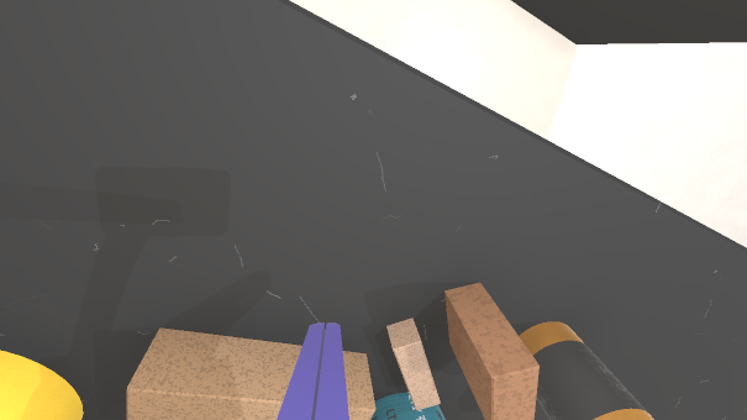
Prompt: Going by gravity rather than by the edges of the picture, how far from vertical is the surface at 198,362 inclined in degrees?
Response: approximately 0 deg

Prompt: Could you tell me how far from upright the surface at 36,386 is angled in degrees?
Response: approximately 0 deg

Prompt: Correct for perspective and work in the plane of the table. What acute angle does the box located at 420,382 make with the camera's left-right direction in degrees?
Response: approximately 74 deg

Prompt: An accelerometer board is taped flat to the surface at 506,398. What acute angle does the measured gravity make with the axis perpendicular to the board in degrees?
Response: approximately 0 deg

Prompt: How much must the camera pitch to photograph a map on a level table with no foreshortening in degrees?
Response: approximately 28 deg

